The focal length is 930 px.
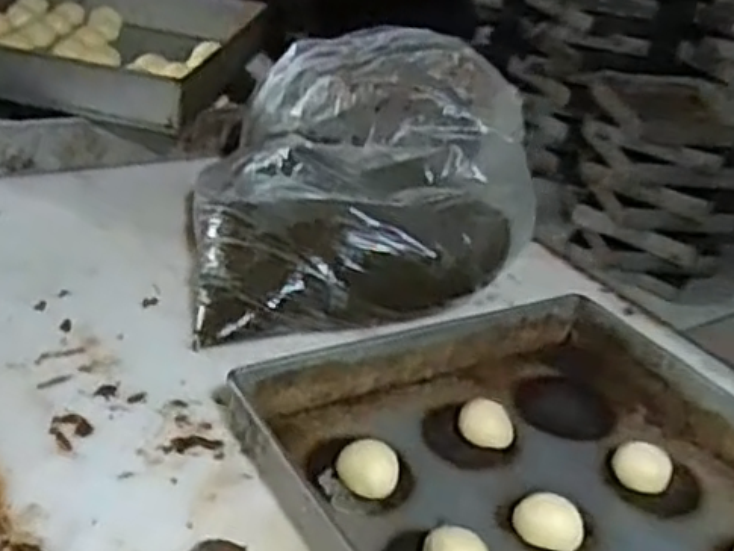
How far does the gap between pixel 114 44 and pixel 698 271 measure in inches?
79.57

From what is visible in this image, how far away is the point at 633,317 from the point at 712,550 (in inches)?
14.22

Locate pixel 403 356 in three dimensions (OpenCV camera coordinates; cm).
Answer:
(3.3, 7.4, 85.1)

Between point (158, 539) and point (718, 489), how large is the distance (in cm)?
47.1

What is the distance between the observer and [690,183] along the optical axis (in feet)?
8.86

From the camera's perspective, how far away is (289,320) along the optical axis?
2.947 ft

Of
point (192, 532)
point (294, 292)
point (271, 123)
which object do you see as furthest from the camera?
point (271, 123)

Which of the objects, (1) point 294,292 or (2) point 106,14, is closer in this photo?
(1) point 294,292

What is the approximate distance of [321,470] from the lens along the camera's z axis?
746 millimetres

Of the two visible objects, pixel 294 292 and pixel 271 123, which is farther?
pixel 271 123

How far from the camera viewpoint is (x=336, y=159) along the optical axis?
3.122 feet

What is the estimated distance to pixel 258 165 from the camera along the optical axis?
989mm

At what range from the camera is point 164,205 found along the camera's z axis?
1.10 m

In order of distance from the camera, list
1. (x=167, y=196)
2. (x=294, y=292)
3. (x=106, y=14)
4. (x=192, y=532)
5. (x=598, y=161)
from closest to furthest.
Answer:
(x=192, y=532) < (x=294, y=292) < (x=167, y=196) < (x=106, y=14) < (x=598, y=161)

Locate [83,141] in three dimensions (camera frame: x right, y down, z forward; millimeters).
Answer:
(-338, -160, 1106)

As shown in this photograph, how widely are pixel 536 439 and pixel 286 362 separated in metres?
0.23

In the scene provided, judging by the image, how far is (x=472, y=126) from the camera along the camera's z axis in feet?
3.05

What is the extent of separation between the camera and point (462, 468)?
2.547 ft

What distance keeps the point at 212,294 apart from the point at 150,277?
0.09 metres

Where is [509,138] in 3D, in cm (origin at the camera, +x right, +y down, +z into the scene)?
(14.9, -14.3, 96.9)

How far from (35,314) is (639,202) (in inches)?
85.29

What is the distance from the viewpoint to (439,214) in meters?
0.91
